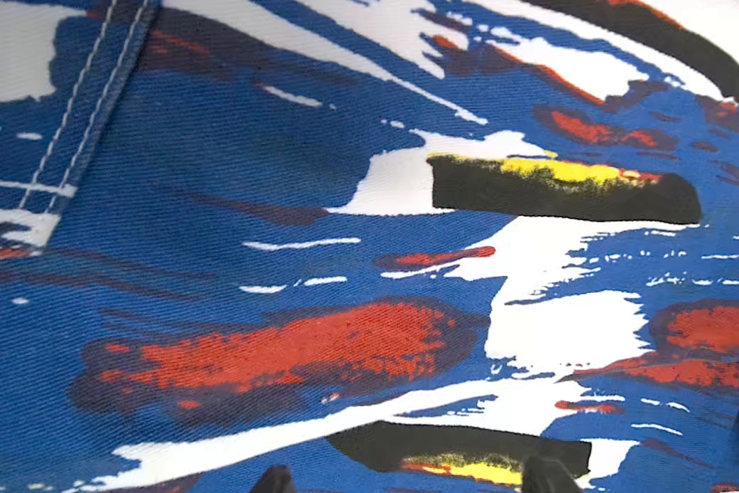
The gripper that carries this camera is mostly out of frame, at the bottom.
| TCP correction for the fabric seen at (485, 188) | 3 cm to the right / 2 cm up. |
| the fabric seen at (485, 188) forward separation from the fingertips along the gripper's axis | 9 cm. |
